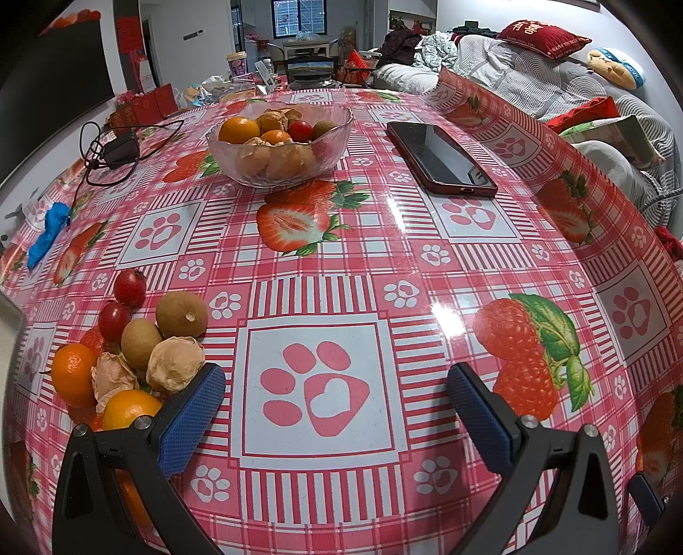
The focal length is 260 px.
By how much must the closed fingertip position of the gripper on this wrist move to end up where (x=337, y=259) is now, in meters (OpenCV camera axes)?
(0.001, -0.053, 0.022)

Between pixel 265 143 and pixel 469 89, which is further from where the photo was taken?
pixel 469 89

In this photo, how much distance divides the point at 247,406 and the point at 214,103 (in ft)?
3.03

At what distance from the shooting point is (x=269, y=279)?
0.14 meters

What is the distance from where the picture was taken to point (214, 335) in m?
0.12

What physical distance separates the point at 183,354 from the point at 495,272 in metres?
0.18

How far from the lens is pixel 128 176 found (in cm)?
25.3

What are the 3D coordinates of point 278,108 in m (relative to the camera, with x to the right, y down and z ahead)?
(-0.056, -0.184, 0.212)

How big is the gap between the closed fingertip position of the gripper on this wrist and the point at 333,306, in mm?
27

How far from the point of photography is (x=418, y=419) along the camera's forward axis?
100 mm

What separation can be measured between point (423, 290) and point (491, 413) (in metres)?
0.08

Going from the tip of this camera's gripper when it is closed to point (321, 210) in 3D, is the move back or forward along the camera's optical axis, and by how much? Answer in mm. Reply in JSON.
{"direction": "forward", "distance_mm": 47}

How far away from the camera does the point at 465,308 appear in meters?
0.13

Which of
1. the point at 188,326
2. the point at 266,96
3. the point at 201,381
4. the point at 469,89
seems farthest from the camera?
the point at 266,96

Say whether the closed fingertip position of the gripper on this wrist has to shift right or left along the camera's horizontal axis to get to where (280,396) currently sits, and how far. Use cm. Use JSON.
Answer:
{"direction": "left", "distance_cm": 2.4}

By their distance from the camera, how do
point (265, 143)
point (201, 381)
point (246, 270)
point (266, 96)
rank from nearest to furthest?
point (201, 381) → point (246, 270) → point (265, 143) → point (266, 96)

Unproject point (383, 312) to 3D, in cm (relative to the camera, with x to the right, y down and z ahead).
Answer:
(2.4, 1.1, 13.1)

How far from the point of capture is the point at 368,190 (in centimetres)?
19.4

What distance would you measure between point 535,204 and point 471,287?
154 millimetres

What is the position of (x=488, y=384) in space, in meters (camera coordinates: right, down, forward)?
(0.075, 0.045, 0.107)

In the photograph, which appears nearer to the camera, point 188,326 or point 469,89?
point 188,326

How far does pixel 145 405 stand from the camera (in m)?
0.08

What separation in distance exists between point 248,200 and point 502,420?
0.21 metres

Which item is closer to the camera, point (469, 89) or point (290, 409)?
point (290, 409)

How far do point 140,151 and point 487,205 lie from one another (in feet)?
1.72

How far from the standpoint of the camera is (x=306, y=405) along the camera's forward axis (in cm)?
10.4

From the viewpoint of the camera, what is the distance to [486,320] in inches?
4.98
